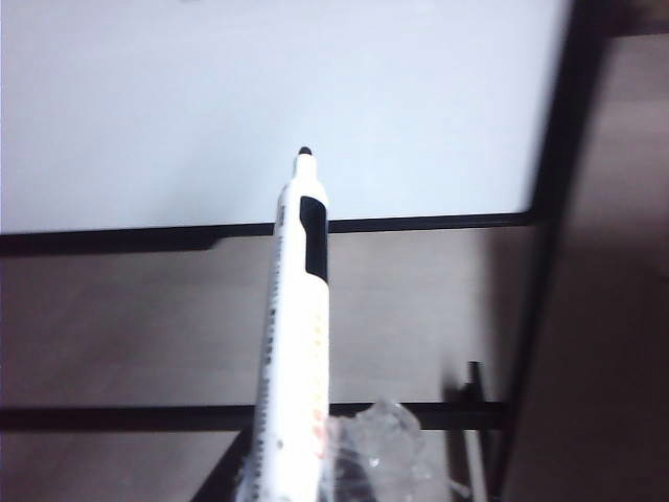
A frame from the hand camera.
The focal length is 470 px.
Could you figure out which of the spot at pixel (240, 278) and the spot at pixel (0, 235) is farther away?
the spot at pixel (240, 278)
Give the 3D distance separating the spot at pixel (416, 274) and the spot at pixel (596, 468).
0.70 metres
How far is the spot at pixel (228, 93) from me, looking through this camera?
0.41 metres
